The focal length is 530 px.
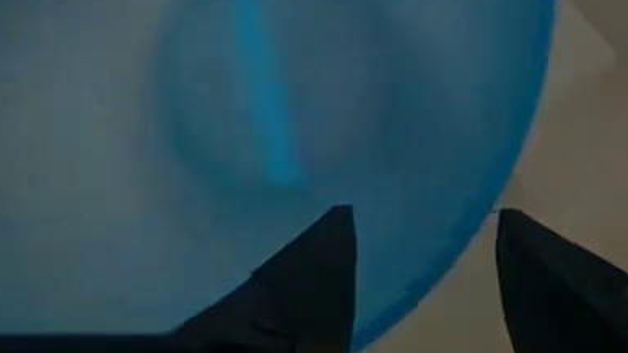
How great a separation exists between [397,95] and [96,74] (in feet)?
0.373

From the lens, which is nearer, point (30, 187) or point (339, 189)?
point (339, 189)

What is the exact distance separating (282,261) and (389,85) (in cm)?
9.5

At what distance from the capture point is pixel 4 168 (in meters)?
0.193

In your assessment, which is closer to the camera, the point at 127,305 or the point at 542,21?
the point at 542,21

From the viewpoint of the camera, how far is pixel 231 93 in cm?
18.8

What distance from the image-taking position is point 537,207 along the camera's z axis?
142mm

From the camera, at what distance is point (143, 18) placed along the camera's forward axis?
0.201 m

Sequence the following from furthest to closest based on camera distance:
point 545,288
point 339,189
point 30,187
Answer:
point 30,187, point 339,189, point 545,288

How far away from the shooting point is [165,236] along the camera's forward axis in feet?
0.608

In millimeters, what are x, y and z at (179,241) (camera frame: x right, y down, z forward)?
(-44, 21, 184)

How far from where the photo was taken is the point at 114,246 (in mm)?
186

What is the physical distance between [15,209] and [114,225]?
0.033 m

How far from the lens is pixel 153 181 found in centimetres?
19.2

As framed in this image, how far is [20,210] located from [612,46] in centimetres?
19.6

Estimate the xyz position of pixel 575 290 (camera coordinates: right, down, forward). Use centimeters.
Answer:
(3.5, 1.5, 6.8)

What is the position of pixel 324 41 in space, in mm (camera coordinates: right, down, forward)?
(4, -46, 176)

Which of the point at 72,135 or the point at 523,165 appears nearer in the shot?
the point at 523,165

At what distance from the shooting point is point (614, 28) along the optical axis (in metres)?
0.142

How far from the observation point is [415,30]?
161mm

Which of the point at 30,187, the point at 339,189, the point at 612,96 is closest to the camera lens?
the point at 612,96

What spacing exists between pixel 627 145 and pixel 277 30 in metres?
0.117

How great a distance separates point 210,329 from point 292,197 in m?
0.110
